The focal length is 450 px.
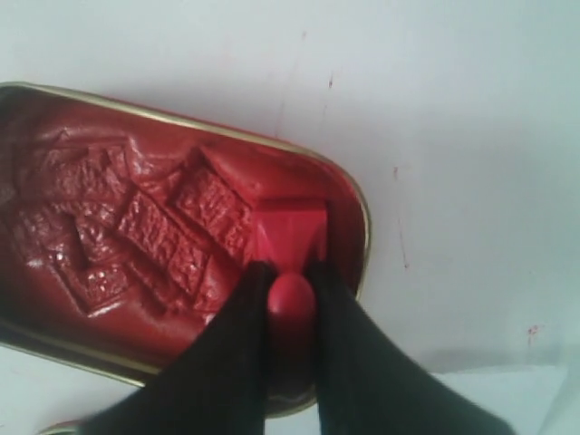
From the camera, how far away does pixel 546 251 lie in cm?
16.9

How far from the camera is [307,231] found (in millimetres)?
110

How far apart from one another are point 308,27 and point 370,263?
88mm

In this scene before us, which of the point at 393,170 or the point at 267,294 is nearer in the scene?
the point at 267,294

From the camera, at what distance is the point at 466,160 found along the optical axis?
165 mm

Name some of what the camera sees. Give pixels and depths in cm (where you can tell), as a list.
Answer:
- red stamp (292,237): 10.9 cm
- open red tin (137,227)

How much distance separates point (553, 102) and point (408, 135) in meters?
0.05

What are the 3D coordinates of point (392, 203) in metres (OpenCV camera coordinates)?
(0.039, 0.003, 0.165)

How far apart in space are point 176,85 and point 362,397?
12.7cm

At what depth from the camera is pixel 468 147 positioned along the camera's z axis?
164 millimetres

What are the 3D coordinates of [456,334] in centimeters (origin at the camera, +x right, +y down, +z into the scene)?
(6.3, 5.3, 17.1)

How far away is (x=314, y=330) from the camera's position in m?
0.10

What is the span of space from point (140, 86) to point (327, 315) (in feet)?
0.36

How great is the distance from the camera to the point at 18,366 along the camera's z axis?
6.64 inches

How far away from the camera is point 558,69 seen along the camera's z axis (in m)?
0.16

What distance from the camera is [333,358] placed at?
0.296 ft

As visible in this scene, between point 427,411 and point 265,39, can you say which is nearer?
point 427,411

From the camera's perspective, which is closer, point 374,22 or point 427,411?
point 427,411
